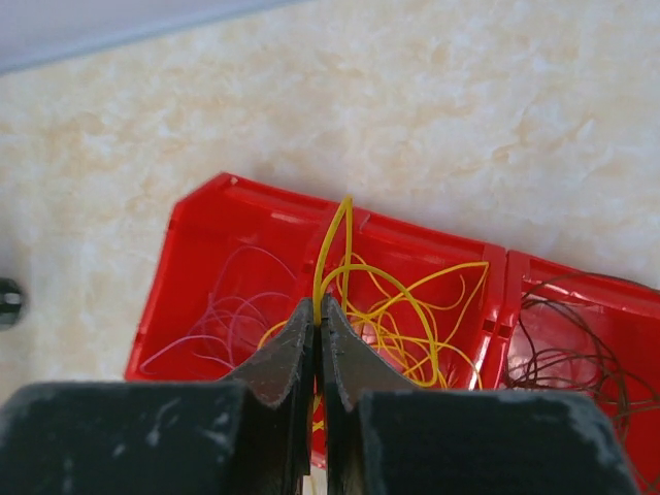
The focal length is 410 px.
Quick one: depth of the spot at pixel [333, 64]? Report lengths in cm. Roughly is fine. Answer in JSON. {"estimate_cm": 37}
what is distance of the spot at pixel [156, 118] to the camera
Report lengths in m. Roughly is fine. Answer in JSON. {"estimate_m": 0.41}
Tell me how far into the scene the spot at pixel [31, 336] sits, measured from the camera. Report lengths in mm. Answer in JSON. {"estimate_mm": 419}
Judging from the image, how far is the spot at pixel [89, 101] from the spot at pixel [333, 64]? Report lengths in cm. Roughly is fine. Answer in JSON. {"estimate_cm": 27}
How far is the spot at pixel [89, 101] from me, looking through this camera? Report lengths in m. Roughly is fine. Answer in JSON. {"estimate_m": 0.43}
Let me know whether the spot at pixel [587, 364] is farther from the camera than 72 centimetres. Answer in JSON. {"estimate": false}
